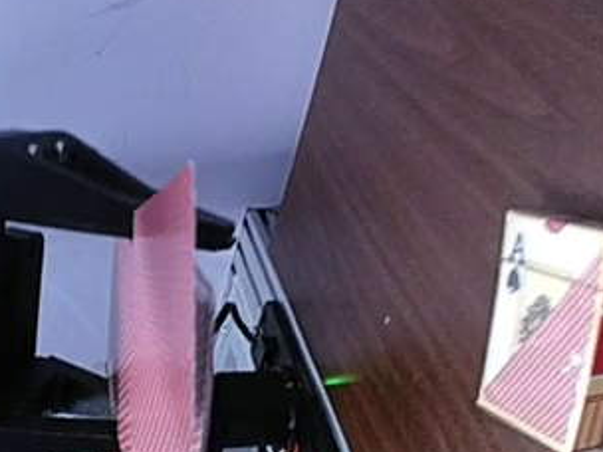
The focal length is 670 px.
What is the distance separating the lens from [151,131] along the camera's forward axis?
1.961 ft

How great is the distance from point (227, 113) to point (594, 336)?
1.407ft

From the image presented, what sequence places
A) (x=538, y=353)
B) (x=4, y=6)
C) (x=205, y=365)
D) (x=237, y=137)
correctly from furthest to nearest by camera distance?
(x=237, y=137), (x=4, y=6), (x=538, y=353), (x=205, y=365)

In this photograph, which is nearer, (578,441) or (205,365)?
(205,365)

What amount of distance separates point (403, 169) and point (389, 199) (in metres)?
0.024

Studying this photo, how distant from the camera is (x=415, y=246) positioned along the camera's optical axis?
403 mm

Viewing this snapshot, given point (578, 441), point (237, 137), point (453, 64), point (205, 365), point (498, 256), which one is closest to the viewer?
point (205, 365)

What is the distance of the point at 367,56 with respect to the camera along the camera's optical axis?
1.514 ft

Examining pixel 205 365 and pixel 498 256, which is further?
pixel 498 256

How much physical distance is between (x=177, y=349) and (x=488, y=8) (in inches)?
10.26

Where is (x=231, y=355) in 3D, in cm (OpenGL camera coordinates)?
(-7.3, -13.8, -70.7)

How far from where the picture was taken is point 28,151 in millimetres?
179

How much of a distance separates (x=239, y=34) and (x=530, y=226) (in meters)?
0.355

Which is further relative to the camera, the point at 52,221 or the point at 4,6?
the point at 4,6

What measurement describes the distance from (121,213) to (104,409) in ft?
0.271

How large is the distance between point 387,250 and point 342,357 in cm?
9.7

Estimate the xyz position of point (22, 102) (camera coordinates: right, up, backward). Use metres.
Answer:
(-0.243, 0.108, -0.547)

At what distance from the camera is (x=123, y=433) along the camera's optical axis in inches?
6.75

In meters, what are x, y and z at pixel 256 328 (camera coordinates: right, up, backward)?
(-0.041, -0.096, -0.627)

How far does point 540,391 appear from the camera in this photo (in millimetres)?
269

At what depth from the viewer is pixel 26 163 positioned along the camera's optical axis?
177mm

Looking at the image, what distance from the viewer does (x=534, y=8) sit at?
0.993ft

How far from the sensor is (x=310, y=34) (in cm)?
57.2
